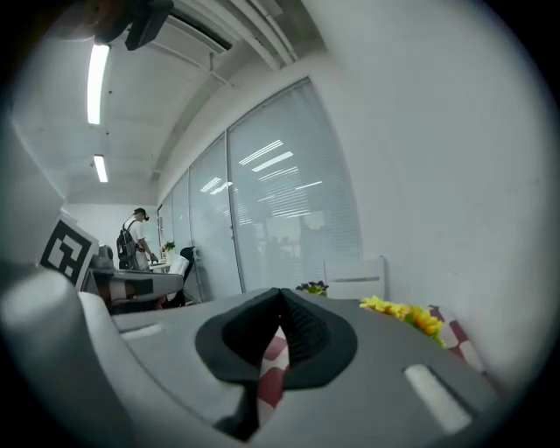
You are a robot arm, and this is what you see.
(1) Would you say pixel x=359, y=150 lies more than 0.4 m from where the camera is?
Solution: Yep.
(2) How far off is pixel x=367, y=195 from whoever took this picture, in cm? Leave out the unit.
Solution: 66.2
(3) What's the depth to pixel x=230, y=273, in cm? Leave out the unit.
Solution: 130.4
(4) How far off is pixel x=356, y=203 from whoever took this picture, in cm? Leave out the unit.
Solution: 70.1
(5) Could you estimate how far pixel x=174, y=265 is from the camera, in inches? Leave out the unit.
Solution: 51.8
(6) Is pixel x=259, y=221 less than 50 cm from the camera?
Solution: Nope.
